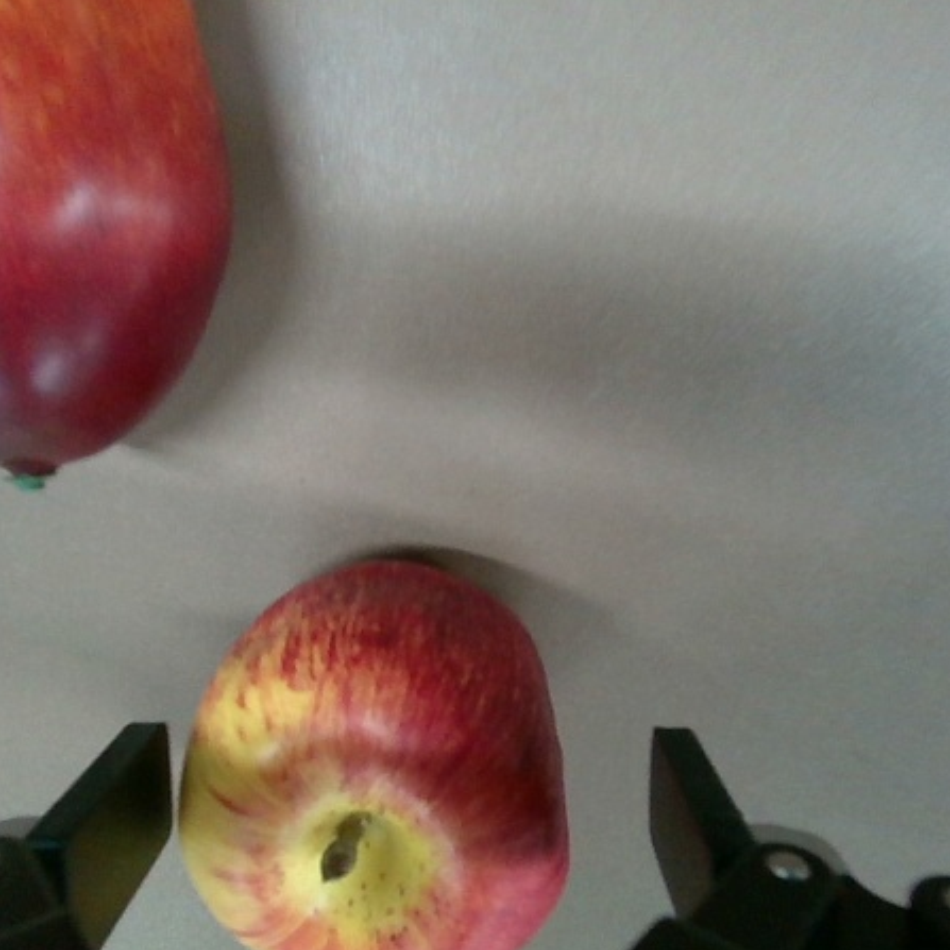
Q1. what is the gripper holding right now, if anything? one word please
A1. nothing

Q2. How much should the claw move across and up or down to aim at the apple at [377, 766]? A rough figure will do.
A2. 0 centimetres to the left and 2 centimetres up

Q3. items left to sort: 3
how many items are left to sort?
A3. 3 items

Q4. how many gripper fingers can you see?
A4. there are two gripper fingers.

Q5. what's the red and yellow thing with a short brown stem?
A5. it's an apple.

